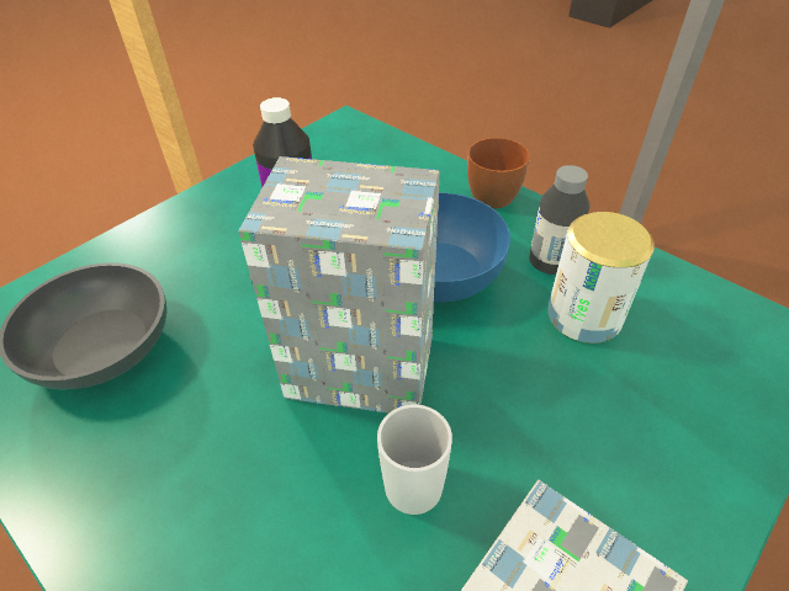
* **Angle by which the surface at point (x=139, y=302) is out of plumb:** 50 degrees
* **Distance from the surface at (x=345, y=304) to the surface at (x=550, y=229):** 11in
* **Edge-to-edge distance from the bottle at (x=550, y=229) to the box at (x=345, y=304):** 6in
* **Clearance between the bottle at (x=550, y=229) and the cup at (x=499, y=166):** 3in
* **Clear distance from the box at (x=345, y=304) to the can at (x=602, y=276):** 5in
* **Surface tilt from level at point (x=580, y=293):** 90 degrees
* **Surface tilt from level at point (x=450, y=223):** 59 degrees
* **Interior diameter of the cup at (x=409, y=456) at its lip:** 2in
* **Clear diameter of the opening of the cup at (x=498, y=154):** 3in
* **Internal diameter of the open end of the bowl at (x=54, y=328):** 5in
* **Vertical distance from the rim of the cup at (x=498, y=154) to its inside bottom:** 2in
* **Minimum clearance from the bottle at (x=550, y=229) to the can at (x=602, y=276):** 1in
